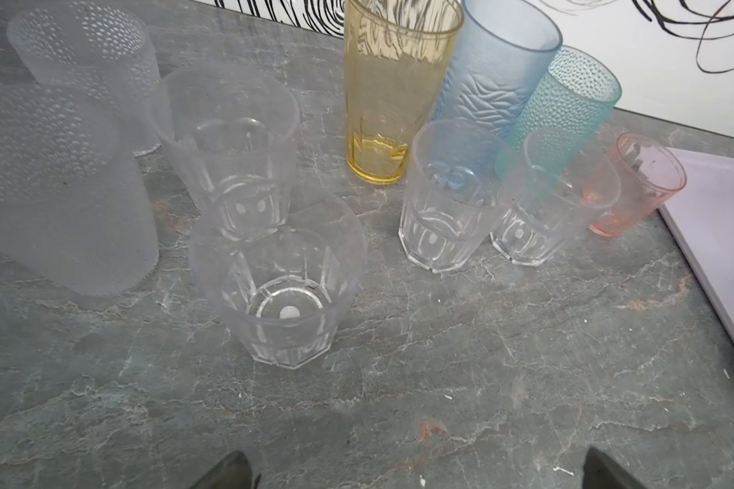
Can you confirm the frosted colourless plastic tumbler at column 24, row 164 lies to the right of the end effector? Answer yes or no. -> No.
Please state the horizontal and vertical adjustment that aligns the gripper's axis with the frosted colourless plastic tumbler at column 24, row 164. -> It's 22.1 centimetres left and 4.4 centimetres up in the gripper's frame.
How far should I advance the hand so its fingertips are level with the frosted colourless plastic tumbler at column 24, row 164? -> Around 14.6 centimetres forward.
